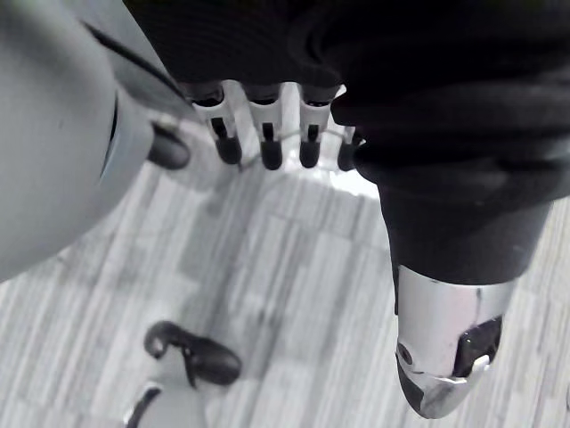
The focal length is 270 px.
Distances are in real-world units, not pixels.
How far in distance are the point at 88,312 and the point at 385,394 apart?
2.222 feet

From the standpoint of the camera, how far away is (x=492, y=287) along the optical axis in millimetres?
73

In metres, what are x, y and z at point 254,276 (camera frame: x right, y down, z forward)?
(-0.087, 0.121, 0.597)

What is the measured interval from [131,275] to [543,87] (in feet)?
2.108

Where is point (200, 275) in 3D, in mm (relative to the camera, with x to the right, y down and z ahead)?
(-198, 113, 576)

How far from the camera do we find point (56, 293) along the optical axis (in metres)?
0.523

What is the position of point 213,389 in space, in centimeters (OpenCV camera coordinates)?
(-16.9, 35.2, 56.8)

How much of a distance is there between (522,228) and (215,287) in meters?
0.581

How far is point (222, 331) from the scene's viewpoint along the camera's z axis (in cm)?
57.8

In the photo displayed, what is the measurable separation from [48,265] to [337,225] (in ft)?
1.979

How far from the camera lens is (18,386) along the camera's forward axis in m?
0.500

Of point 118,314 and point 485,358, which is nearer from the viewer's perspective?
point 485,358

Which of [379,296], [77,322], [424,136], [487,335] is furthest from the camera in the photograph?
[379,296]

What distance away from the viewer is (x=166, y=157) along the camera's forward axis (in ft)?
1.863

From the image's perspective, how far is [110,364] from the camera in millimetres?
534

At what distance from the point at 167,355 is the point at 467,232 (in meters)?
0.637

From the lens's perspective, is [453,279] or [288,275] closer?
[453,279]

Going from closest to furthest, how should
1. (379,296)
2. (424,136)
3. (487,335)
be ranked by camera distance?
(424,136) → (487,335) → (379,296)

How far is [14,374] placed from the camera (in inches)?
19.69

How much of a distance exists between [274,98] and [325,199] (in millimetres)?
502

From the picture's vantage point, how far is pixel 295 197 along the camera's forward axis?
625 mm

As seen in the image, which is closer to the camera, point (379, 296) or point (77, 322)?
point (77, 322)

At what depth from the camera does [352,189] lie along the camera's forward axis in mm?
653
